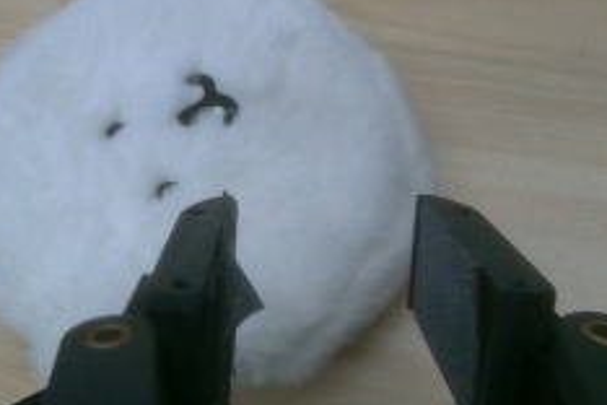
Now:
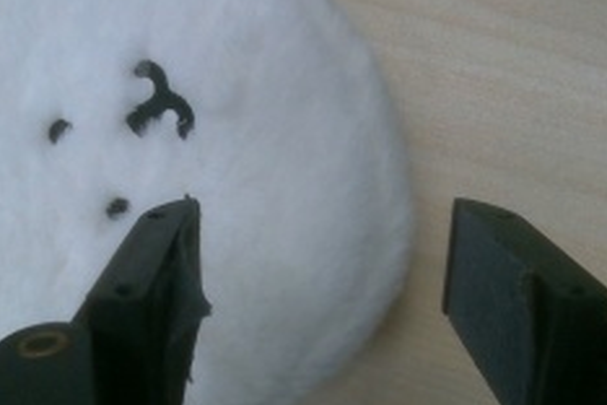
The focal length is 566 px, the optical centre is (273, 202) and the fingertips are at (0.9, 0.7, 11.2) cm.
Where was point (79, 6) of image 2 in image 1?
[143, 35]
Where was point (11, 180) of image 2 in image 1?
[69, 164]
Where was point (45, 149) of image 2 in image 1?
[102, 140]
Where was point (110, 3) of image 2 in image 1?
[170, 31]
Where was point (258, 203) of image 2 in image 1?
[292, 174]
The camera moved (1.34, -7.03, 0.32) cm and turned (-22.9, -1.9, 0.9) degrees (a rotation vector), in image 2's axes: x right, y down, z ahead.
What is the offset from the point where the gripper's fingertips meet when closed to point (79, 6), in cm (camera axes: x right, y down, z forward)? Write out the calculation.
In image 1: (143, 35)
Lens distortion: small
Corrected for the turn = (143, 35) rotated by (22.9, 1.9, -0.9) degrees = (129, -256)
Parallax in y = -256 − 6 = -262 px
Pixels from centre = -256 − 202 = -458 px
Depth = (focal length × move down − pixels from centre × move ahead) ÷ parallax = (566 × (-7.03) − (-458) × 0.32) ÷ (-262) = (-3978.98 − (-146.56)) ÷ (-262) = -3832.42 ÷ (-262) = 14.6 cm
Right of the camera = (x − centre x) × depth ÷ focal length = (79 − 273) × 14.6 ÷ 566 = -5.0 cm
Down from the camera = (y − centre y) × depth ÷ focal length = (6 − 202) × 14.6 ÷ 566 = -5.1 cm
Offset = (right, down, depth) − fingertips = (-5.0, -5.1, 14.6) − (0.9, 0.7, 11.2) = (-5.9, -5.8, 3.4) cm
If I closed now, would that point be between the fingertips? no
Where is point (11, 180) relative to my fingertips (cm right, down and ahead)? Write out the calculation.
In image 1: (69, 164)
Lens distortion: small
Corrected for the turn = (69, 164) rotated by (22.9, 1.9, -0.9) degrees = (66, -77)
Parallax in y = -77 − 180 = -257 px
Pixels from centre = -77 − 202 = -279 px
Depth = (focal length × move down − pixels from centre × move ahead) ÷ parallax = (566 × (-7.03) − (-279) × 0.32) ÷ (-257) = (-3978.98 − (-89.28)) ÷ (-257) = -3889.7 ÷ (-257) = 15.1 cm
Right of the camera = (x − centre x) × depth ÷ focal length = (11 − 273) × 15.1 ÷ 566 = -7.0 cm
Down from the camera = (y − centre y) × depth ÷ focal length = (180 − 202) × 15.1 ÷ 566 = -0.6 cm
Offset = (right, down, depth) − fingertips = (-7.0, -0.6, 15.1) − (0.9, 0.7, 11.2) = (-7.9, -1.3, 3.9) cm
If I closed now, would that point be between the fingertips? no
